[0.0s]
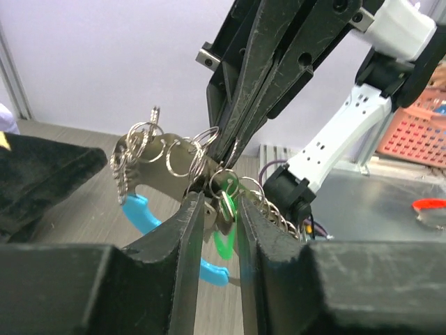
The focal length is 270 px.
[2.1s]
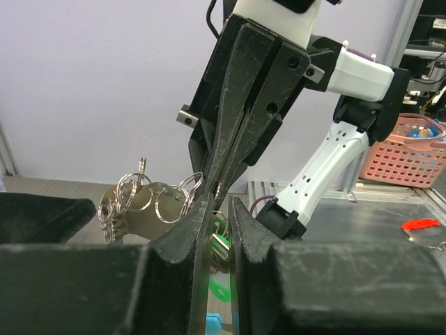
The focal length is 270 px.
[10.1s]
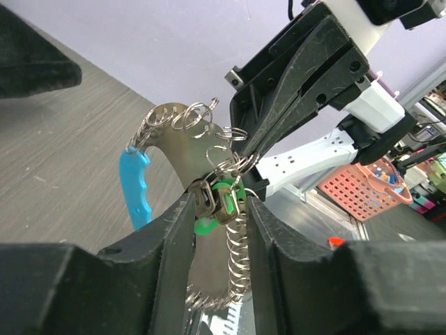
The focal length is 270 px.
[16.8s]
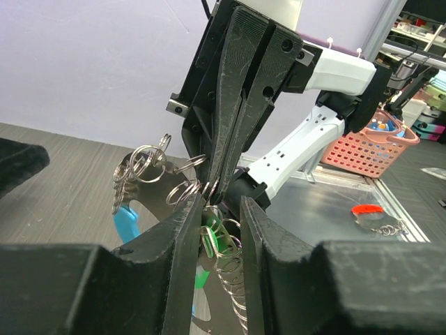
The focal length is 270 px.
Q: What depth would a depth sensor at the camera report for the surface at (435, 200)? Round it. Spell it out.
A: One hundred nine inches.
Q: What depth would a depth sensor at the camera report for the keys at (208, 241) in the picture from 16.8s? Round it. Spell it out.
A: Six inches.
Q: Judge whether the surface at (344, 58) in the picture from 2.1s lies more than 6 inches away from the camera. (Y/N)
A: Y.
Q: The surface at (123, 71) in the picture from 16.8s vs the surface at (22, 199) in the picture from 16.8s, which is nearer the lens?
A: The surface at (22, 199) in the picture from 16.8s.
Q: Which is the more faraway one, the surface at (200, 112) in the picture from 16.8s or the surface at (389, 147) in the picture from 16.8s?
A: The surface at (389, 147) in the picture from 16.8s.
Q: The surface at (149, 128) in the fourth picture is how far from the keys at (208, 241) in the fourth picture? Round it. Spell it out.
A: Twenty-six inches.
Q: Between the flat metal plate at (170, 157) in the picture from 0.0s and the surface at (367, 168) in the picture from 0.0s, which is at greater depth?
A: The surface at (367, 168) in the picture from 0.0s.
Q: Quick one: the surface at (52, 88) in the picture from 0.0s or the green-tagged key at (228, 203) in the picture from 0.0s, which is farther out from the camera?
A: The surface at (52, 88) in the picture from 0.0s.
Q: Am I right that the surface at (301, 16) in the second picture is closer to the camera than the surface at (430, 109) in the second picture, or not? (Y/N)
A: Y.
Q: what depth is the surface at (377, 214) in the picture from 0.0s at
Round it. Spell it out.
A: Twenty-five inches.
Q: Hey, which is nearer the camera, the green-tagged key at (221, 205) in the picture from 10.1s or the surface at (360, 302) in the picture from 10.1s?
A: The surface at (360, 302) in the picture from 10.1s.
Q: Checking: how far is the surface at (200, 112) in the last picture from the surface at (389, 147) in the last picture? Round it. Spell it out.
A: Thirty-three inches.
